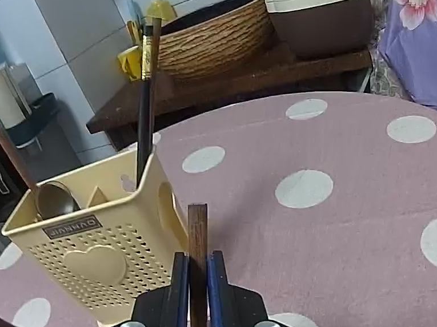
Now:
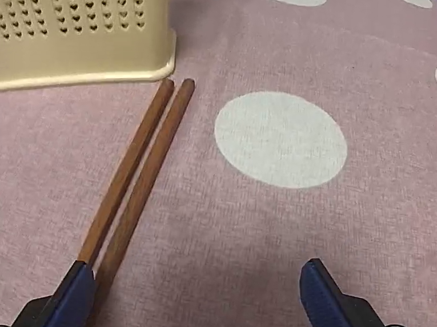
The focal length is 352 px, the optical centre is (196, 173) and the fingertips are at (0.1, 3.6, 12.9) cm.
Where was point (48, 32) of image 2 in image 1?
[129, 302]
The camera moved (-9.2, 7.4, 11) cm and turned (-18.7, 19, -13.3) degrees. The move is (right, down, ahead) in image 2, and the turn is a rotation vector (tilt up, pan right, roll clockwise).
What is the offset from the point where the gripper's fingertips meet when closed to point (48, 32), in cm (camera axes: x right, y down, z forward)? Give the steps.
In image 1: (129, 302)
Lens distortion: too large to triangulate
Depth ~ 17.7 cm
Right of the camera ~ -8.5 cm
Down from the camera ~ -8.0 cm
From the fingertips = (right, down, depth) - fingertips = (-8.5, -8.0, 17.7) - (0.1, 3.6, 12.9) = (-8.6, -11.6, 4.8) cm
Would the fingertips close on that exact spot? no
